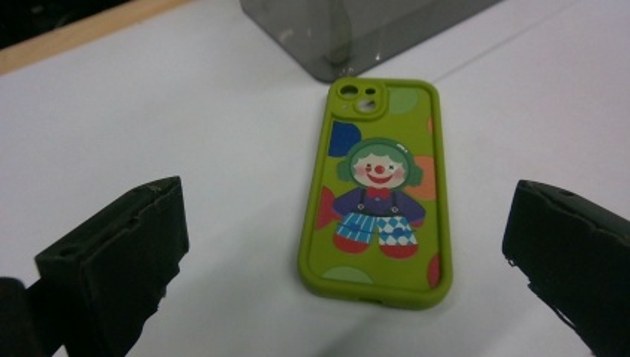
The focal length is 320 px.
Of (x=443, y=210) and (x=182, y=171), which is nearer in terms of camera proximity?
(x=443, y=210)

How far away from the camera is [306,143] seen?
219 millimetres

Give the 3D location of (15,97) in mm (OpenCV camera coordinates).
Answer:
(-257, -70, 275)

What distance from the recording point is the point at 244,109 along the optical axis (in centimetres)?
24.2

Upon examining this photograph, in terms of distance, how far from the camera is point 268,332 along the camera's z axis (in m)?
0.16

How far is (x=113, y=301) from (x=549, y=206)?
93 millimetres

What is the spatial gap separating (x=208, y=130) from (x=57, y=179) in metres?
0.11

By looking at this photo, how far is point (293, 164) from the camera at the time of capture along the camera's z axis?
0.21 metres

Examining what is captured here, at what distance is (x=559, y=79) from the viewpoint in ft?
0.76

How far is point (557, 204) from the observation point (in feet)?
0.23

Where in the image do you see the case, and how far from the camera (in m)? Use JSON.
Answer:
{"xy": [382, 188], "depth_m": 0.181}

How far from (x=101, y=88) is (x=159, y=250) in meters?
0.26

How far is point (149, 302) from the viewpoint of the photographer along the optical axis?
0.07 m

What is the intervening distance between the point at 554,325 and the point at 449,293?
47mm

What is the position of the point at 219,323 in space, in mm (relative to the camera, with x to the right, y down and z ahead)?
(-48, 73, 162)

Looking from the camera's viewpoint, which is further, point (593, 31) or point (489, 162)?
point (593, 31)

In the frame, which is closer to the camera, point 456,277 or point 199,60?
point 456,277

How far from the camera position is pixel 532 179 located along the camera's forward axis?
0.19 metres
